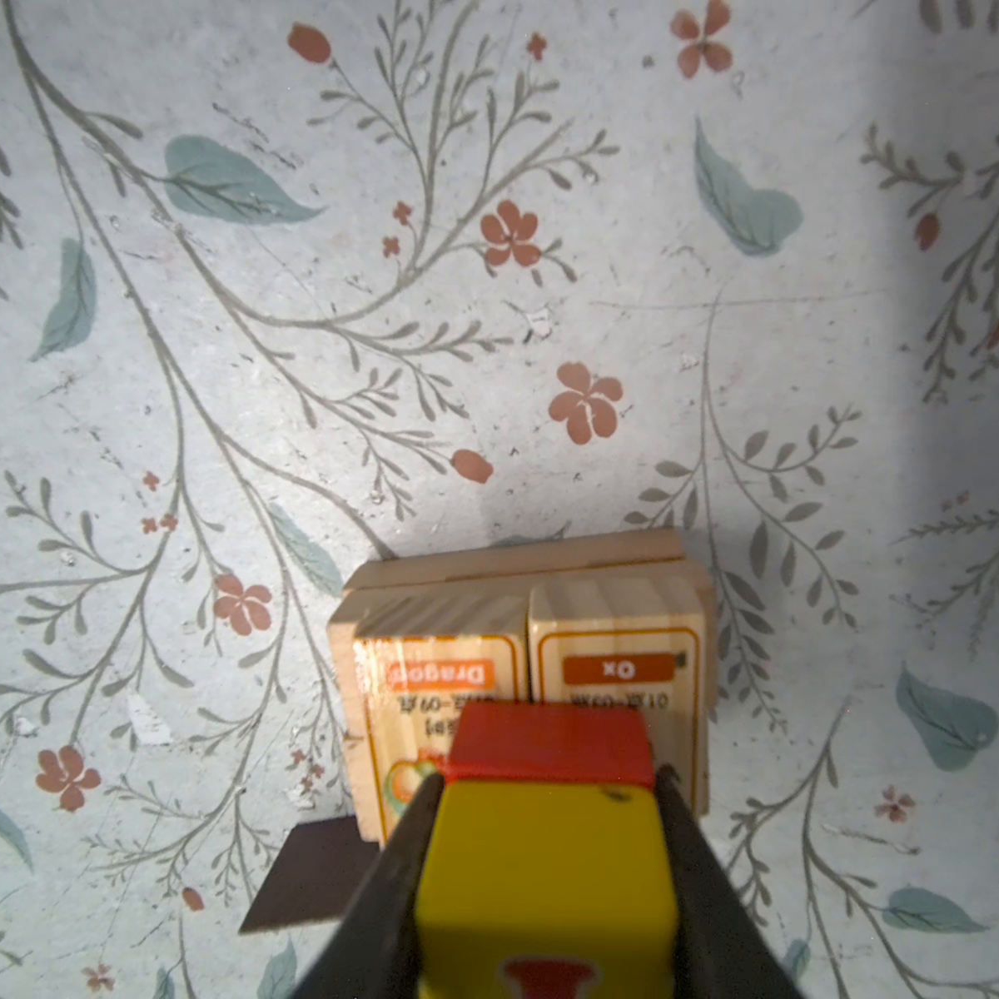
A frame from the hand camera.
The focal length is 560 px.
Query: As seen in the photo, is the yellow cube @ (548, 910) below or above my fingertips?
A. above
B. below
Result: B
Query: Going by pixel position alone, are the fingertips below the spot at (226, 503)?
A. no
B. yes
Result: B
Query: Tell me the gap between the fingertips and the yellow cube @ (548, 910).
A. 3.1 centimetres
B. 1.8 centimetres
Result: A
